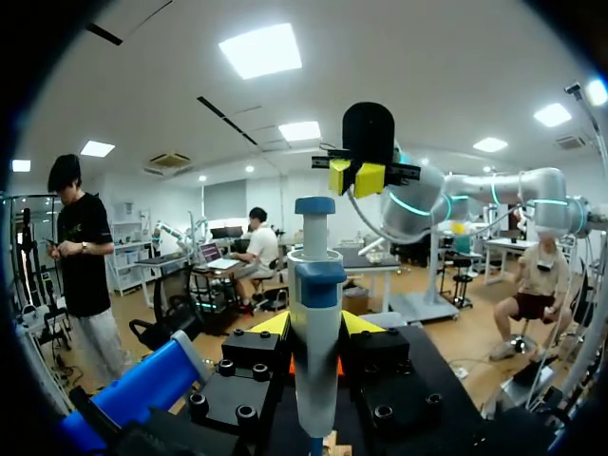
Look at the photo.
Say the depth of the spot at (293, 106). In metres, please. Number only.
2.179
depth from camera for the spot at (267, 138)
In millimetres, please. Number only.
3111
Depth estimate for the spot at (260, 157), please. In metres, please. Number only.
3.753
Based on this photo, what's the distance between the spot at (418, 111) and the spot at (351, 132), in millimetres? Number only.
2869
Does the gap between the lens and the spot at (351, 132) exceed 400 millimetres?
nope
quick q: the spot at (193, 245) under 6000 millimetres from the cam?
yep
